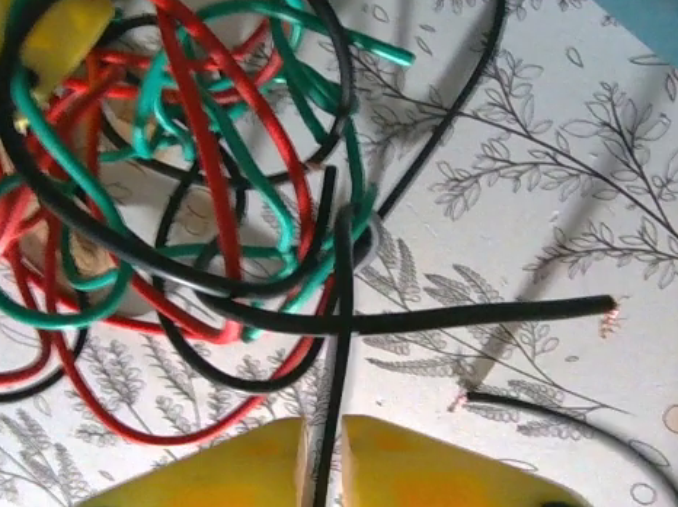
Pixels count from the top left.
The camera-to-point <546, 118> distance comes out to 6 inches.
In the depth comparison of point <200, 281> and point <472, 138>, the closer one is point <200, 281>.
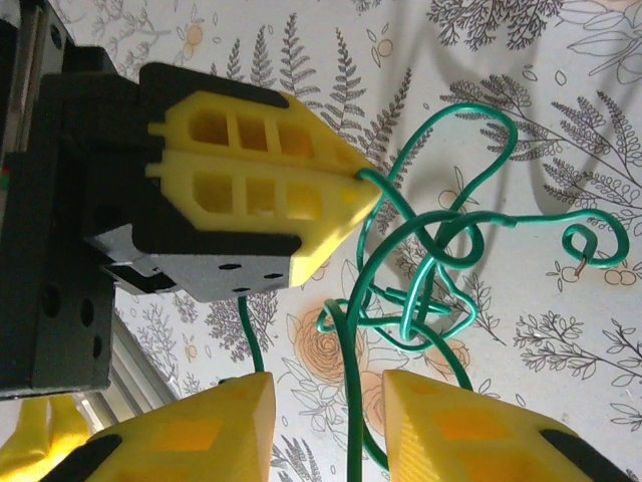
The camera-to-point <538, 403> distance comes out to 6 inches.
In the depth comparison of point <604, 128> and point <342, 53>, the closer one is point <604, 128>.
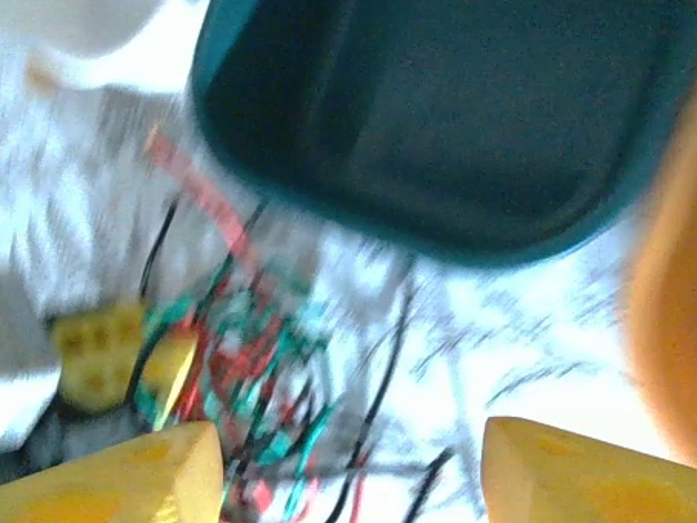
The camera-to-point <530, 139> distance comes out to 9 inches.
